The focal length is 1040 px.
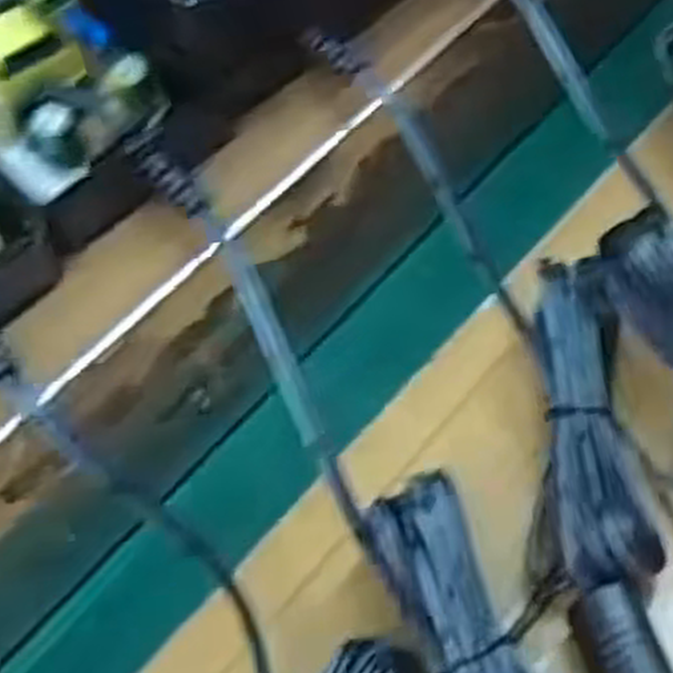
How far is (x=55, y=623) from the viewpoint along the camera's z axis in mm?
219

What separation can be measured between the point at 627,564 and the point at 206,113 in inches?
4.88

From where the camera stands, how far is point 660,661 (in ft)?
0.61

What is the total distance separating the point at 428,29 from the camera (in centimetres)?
22.9

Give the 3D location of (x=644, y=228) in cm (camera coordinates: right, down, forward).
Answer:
(6.5, -2.2, 21.2)

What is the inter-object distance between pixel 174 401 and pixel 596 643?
0.10 meters

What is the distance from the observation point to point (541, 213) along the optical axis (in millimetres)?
276

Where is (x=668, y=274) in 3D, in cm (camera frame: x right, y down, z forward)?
(6.9, -1.3, 21.1)

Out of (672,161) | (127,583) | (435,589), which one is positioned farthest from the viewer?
(672,161)

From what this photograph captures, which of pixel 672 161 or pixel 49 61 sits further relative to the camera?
pixel 672 161

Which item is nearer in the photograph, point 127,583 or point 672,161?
point 127,583

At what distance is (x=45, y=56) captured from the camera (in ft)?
0.68

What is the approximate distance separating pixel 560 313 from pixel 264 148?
7.2 cm

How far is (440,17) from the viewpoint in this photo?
9.07 inches

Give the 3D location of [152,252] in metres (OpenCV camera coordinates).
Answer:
(-0.036, -0.017, 0.211)

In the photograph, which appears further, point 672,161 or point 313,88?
point 672,161

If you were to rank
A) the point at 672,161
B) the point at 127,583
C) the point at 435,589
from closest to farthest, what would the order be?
the point at 435,589
the point at 127,583
the point at 672,161

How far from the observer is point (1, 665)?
0.22 m

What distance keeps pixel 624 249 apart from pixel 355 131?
0.06 m

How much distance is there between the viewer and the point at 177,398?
221 mm

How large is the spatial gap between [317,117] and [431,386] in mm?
66

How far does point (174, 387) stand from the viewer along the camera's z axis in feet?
0.72
